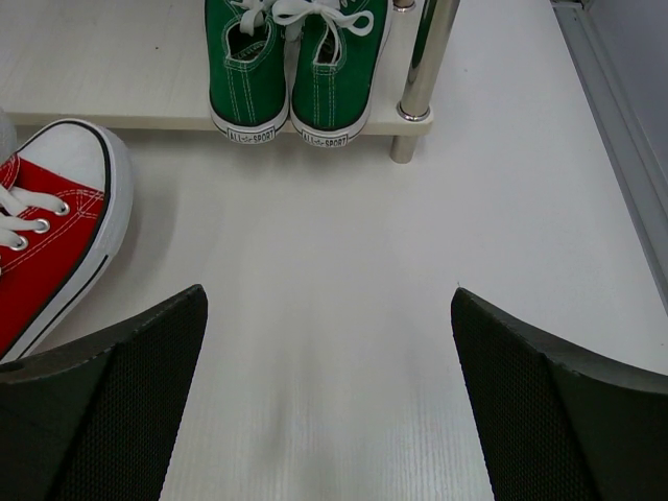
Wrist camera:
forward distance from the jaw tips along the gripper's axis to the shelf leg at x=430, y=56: 9 in
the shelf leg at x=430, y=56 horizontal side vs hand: Right
